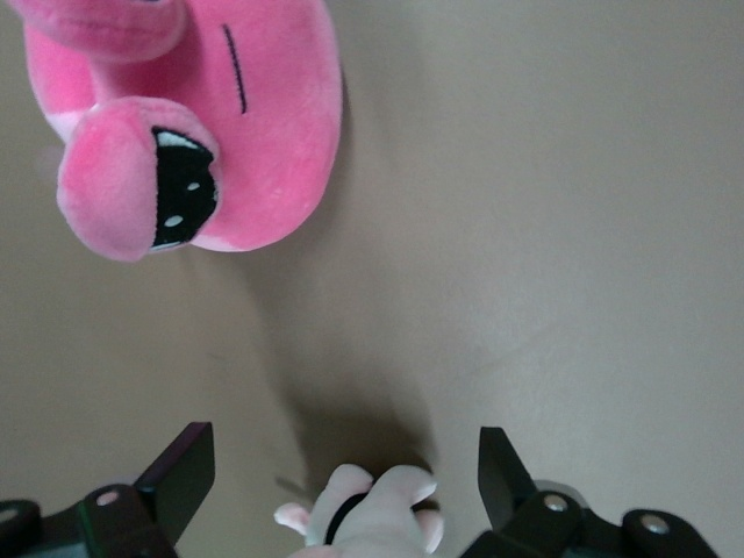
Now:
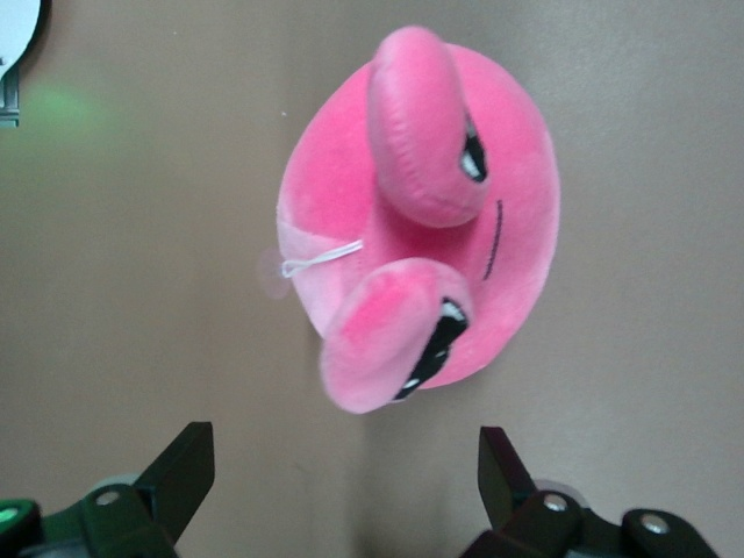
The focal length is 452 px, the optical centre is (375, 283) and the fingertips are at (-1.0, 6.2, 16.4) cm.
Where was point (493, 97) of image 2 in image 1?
out of view
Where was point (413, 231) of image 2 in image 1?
[135, 79]
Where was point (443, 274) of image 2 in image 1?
[150, 105]
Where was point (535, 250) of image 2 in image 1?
[298, 71]
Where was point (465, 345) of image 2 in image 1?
[268, 185]
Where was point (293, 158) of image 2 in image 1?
[25, 42]
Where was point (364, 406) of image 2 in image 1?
[128, 251]
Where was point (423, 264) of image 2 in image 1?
[126, 100]
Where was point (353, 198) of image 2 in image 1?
[72, 61]
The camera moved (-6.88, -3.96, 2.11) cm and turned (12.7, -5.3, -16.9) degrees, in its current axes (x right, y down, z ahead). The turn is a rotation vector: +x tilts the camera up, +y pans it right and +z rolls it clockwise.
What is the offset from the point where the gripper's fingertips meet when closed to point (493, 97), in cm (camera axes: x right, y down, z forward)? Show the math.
Match in image 1: out of view, so can't triangulate
Depth by eye: about 20.0 cm
Right of the camera = (x - centre x) * depth / focal length = (493 - 375) * 20.0 / 452 = 5.2 cm
Down from the camera = (y - centre y) * depth / focal length = (97 - 283) * 20.0 / 452 = -8.2 cm
Offset = (right, down, depth) - fingertips = (5.2, -8.2, 20.0) - (-1.0, 6.2, 16.4) = (6.2, -14.4, 3.6) cm
Would the fingertips close on that exact spot? no
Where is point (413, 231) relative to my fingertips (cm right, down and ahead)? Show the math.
Match in image 1: (135, 79)
Lens distortion: small
Without the rotation = (135, 79) rotated by (-12.7, 5.3, 16.9) degrees = (249, 147)
Parallax in x = 249 - 413 = -164 px
Pixels from centre = 249 - 375 = -126 px
Depth = (focal length * move right - pixels from centre * move ahead) / parallax = (452 * (-6.88) - (-126) * 2.11) / (-164) = (-3109.76 - (-265.86)) / (-164) = -2843.9 / (-164) = 17.3 cm
Right of the camera = (x - centre x) * depth / focal length = (413 - 375) * 17.3 / 452 = 1.5 cm
Down from the camera = (y - centre y) * depth / focal length = (231 - 283) * 17.3 / 452 = -2.0 cm
Offset = (right, down, depth) - fingertips = (1.5, -2.0, 17.3) - (-1.0, 6.2, 16.4) = (2.5, -8.2, 0.9) cm
Would the fingertips close on that exact spot? no
